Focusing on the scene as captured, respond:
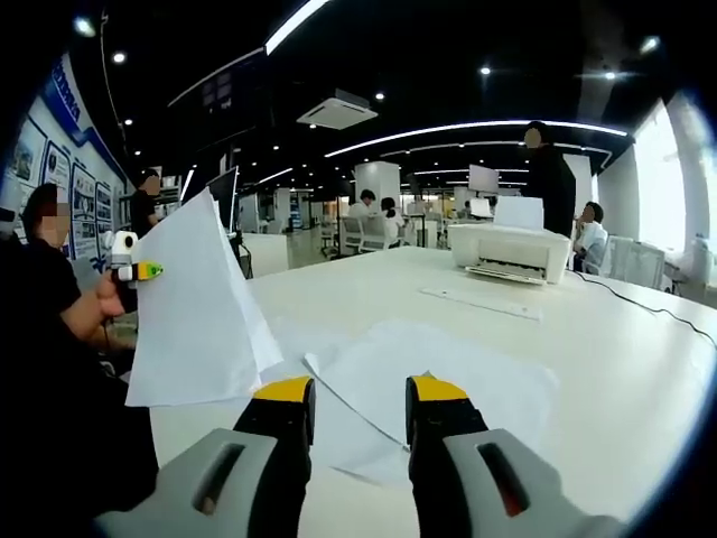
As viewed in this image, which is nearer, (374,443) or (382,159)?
(374,443)

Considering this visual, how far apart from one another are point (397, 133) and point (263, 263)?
12.162 feet

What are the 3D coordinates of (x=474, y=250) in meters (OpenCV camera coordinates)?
(0.387, -0.074, 0.730)

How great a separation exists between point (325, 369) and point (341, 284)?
1.222ft

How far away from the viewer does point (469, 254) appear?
0.748 meters

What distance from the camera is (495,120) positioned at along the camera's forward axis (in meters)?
2.858

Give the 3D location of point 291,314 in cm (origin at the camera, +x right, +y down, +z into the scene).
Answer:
(-13.3, 8.3, 44.4)

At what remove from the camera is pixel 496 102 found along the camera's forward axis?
2539 mm

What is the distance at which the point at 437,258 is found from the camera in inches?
37.93

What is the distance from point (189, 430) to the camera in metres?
0.146

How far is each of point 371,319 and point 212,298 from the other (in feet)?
0.876

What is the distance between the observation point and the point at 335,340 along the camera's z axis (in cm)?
35.0

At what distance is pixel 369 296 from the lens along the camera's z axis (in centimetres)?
53.5

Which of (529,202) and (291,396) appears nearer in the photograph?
(291,396)

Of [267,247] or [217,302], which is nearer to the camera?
[217,302]

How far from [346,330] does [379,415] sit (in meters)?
0.192

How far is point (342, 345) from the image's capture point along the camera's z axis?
1.096ft

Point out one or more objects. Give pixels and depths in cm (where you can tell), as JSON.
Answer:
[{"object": "bench", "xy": [606, 346]}, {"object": "printer", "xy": [504, 252], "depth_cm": 66.1}]
